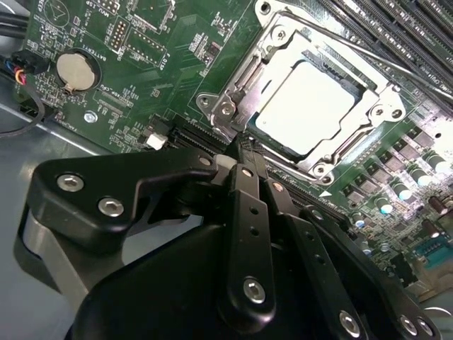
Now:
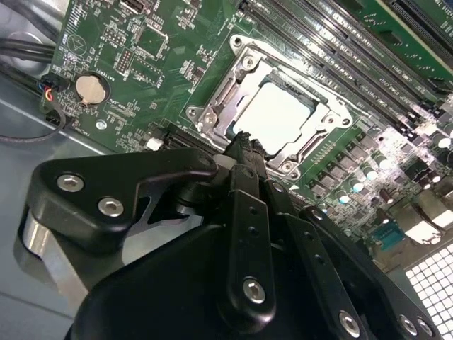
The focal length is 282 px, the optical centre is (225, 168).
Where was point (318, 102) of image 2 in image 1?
[365, 88]
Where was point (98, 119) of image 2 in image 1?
[87, 110]
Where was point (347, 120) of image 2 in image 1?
[399, 112]
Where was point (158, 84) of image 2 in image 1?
[161, 65]
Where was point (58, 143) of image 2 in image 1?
[36, 139]
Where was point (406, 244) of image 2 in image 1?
out of view
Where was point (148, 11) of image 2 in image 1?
out of view
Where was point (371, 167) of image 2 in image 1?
[423, 170]
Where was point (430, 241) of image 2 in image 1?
out of view
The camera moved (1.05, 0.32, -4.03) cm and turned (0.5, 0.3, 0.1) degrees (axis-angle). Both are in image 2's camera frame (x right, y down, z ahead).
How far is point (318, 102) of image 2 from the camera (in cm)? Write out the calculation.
Same point in image 1: (365, 88)
Lens distortion: small
Corrected for the turn = (365, 88) rotated by (-0.5, -0.3, -0.1) degrees = (363, 91)
Shift in x = 363 - 318 = 45 px
Pixels from centre = 363 - 225 = 138 px
Depth = (focal length * move right - pixels from centre * move ahead) / shift = (282 * 1.05 - 138 * (-4.03)) / 45 = (296.1 - (-556.14)) / 45 = 852.24 / 45 = 18.9 cm
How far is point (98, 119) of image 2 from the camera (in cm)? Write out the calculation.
Same point in image 1: (87, 110)
Lens distortion: small
Corrected for the turn = (87, 110) rotated by (-0.5, -0.3, -0.1) degrees = (85, 113)
Shift in x = 85 - 98 = -13 px
Pixels from centre = 85 - 225 = -140 px
Depth = (focal length * move right - pixels from centre * move ahead) / shift = (282 * 1.05 - (-140) * (-4.03)) / (-13) = (296.1 - 564.2) / (-13) = -268.1 / (-13) = 20.6 cm
